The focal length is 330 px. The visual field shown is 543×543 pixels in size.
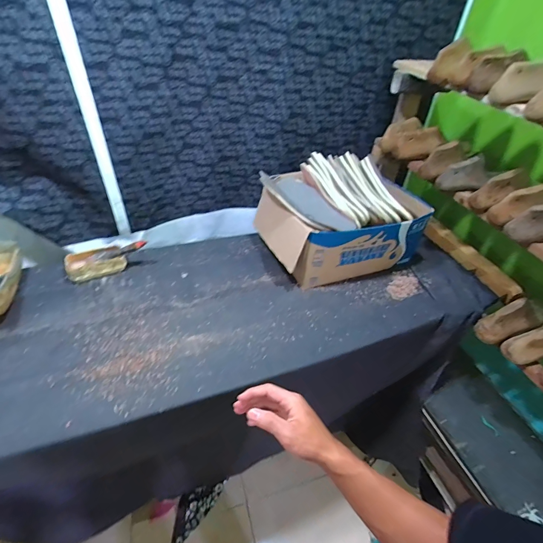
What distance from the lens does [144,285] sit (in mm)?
825

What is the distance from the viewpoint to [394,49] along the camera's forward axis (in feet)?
3.30

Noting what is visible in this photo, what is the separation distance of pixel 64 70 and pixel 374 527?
1018 mm

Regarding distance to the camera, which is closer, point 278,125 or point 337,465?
point 337,465

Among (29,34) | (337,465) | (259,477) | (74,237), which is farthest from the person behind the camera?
(259,477)

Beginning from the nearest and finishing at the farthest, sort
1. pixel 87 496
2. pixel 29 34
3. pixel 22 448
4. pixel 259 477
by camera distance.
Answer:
pixel 22 448 < pixel 29 34 < pixel 87 496 < pixel 259 477

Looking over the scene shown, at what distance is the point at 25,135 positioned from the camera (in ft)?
2.53

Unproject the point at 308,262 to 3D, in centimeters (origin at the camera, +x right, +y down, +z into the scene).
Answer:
(8.8, -2.1, 78.8)

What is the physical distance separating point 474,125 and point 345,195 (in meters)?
0.73

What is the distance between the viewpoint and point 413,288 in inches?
33.88

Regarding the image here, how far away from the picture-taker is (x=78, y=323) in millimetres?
721

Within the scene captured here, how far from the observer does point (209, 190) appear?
1.10m

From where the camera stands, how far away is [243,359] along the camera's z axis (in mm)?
672

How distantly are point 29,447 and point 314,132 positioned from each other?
105.6 cm

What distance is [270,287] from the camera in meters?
0.84

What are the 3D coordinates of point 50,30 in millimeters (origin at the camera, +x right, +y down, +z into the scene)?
(-463, -507, 692)

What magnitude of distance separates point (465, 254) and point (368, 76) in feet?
2.06

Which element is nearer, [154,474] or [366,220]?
[366,220]

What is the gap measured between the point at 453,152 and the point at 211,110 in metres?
0.69

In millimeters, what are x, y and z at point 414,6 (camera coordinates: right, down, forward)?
(417, -772, 957)

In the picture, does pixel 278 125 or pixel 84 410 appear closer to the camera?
pixel 84 410

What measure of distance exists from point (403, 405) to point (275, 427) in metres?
0.77

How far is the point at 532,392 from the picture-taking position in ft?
3.11
